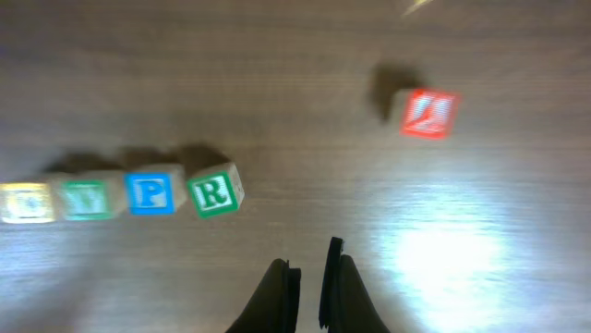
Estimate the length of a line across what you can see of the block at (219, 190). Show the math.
Real span ≈ 3.5 cm
Edge pixels: (192, 198), (240, 184)
Span in pixels = √((240 − 192)² + (198 − 184)²) = 50 px
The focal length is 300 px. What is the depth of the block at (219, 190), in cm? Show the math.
Depth = focal length × real span ÷ span in pixels = 300 × 3.5 ÷ 50 = 21.0 cm
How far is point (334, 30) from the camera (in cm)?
21.9
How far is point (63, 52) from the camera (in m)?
0.218
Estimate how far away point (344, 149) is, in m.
0.240
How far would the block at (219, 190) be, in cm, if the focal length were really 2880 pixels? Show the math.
Depth = focal length × real span ÷ span in pixels = 2880 × 3.5 ÷ 50 = 201.6 cm
